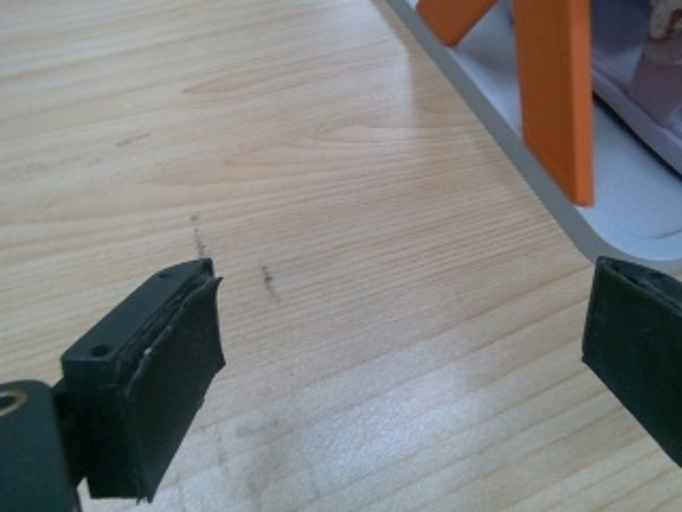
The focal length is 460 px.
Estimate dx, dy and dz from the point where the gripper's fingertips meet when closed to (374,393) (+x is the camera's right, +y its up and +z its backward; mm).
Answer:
(-2, -35, -29)

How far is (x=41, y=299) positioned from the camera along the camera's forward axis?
0.164m

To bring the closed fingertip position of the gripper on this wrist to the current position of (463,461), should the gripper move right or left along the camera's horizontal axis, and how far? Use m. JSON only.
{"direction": "right", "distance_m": 0.023}

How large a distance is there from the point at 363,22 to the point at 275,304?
18.0cm

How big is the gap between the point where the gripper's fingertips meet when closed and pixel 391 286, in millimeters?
51

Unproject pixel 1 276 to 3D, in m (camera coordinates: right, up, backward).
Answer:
(-0.123, -0.007, -0.170)

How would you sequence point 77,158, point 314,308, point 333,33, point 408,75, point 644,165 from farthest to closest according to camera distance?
1. point 333,33
2. point 408,75
3. point 77,158
4. point 644,165
5. point 314,308

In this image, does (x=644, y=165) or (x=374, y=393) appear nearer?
(x=374, y=393)

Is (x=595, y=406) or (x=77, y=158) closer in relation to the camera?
(x=595, y=406)

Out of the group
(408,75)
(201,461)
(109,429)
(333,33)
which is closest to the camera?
(109,429)

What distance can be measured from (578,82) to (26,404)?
167mm

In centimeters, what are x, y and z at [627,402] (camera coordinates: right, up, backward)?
(5.3, -2.7, -8.3)

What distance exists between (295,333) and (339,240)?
4.1cm

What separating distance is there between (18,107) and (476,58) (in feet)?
0.724

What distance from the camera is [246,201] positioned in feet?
0.612

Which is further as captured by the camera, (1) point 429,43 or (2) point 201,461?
(1) point 429,43

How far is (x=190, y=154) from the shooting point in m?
0.202

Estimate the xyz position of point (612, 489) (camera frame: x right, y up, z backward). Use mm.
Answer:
(76, -65, -126)

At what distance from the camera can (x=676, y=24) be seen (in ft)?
0.506

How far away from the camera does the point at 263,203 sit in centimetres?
18.6

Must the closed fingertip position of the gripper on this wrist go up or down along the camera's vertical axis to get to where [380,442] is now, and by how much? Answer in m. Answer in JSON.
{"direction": "down", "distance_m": 0.047}

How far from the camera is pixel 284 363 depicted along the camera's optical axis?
14.9cm

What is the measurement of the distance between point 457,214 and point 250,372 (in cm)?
9.7

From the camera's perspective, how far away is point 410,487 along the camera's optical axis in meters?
0.128

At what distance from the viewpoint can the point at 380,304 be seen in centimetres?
16.0

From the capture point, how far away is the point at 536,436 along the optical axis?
0.134m

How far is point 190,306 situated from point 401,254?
0.331 ft
